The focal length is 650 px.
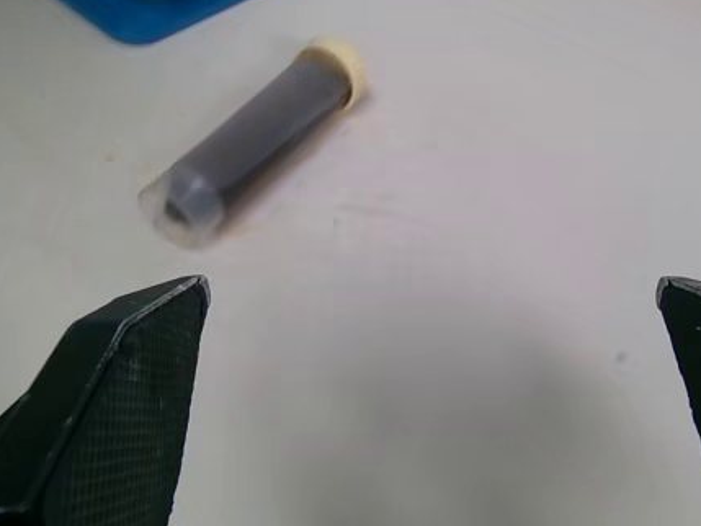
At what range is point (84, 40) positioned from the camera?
307 millimetres

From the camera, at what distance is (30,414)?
63mm

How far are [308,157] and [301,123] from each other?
17 mm

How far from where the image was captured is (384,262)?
0.252 meters

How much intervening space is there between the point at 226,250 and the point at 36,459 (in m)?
0.187

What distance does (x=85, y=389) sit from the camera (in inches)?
2.56

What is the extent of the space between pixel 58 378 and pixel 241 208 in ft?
0.632

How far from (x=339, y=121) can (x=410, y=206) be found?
59 mm

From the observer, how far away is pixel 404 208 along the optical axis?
275mm

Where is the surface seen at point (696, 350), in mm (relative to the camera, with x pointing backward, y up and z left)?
(-88, -12, -49)

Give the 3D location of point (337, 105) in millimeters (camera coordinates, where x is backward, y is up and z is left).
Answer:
(-293, 71, 5)

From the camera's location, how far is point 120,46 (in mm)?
310

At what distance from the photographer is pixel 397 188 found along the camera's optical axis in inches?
11.12

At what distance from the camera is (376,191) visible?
27.9cm

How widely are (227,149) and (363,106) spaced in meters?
0.089

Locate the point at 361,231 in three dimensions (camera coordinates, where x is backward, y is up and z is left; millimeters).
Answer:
(-263, 13, -5)

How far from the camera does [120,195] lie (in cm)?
25.2
